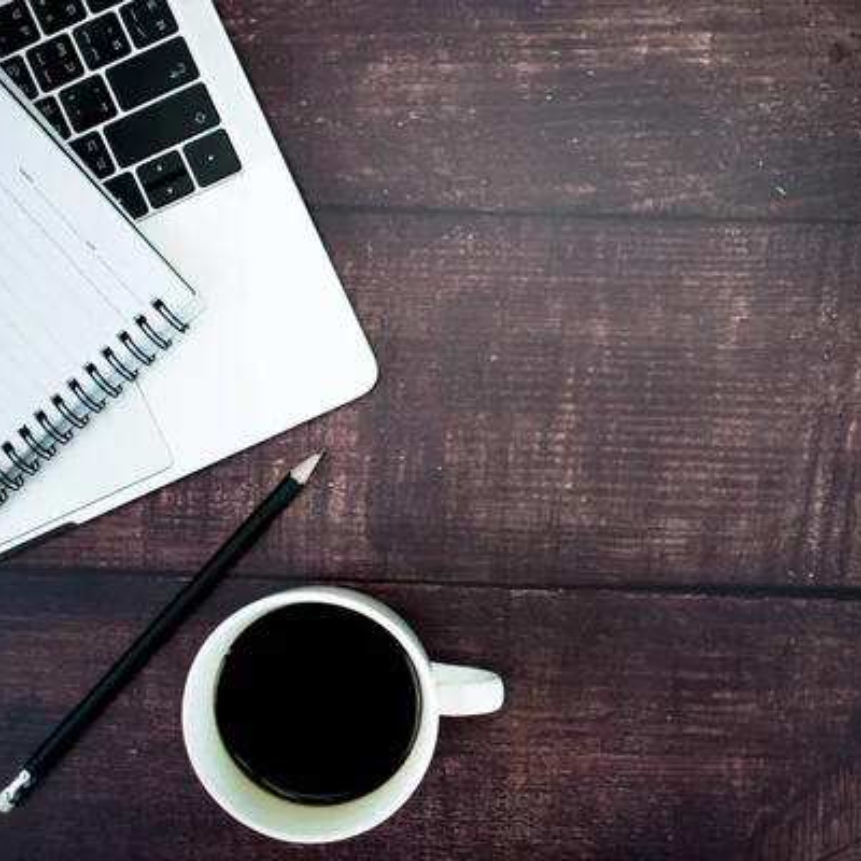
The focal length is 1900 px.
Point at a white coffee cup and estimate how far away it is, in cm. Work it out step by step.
Position in the image: (345, 814)
Edge pixels: (190, 754), (500, 689)
Size in the image = sqrt((500 - 190)^2 + (754 - 689)^2) = 317 px
True size ≈ 11.1 cm
Distance from the camera = focal length * true size / size in the image = 1900 * 11.1 / 317 = 66.5 cm
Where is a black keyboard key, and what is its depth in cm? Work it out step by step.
Position in the image: (162, 125)
Edge pixels: (110, 147), (212, 102)
Size in the image = sqrt((212 - 110)^2 + (147 - 102)^2) = 111 px
True size ≈ 4.1 cm
Distance from the camera = focal length * true size / size in the image = 1900 * 4.1 / 111 = 70.2 cm
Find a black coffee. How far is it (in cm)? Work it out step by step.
Position in the image: (317, 702)
Edge pixels: (227, 655), (407, 750)
Size in the image = sqrt((407 - 227)^2 + (750 - 655)^2) = 204 px
True size ≈ 7.5 cm
Distance from the camera = focal length * true size / size in the image = 1900 * 7.5 / 204 = 69.9 cm
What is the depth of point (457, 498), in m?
0.730
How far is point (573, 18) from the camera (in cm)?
72.1
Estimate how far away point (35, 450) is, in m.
0.701
